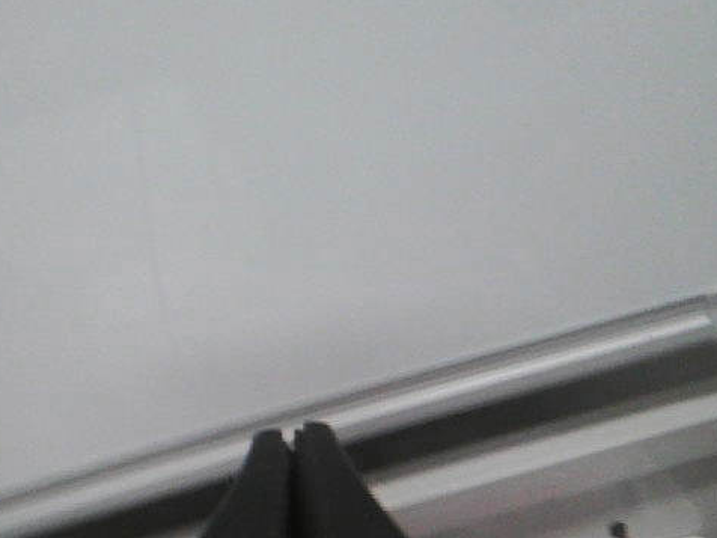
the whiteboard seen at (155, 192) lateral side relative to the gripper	left
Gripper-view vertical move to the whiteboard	up
